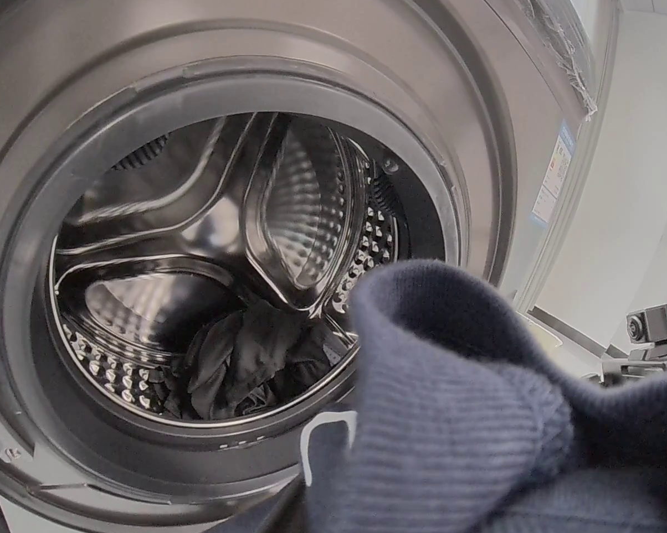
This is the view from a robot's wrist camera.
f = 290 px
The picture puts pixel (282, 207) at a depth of 45.3 centimetres.
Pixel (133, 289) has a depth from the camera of 37.5 centimetres.
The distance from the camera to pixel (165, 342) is 43.1 centimetres.
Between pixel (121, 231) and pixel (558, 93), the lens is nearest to pixel (558, 93).
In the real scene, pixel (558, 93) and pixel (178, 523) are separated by 53.2 centimetres, point to point.
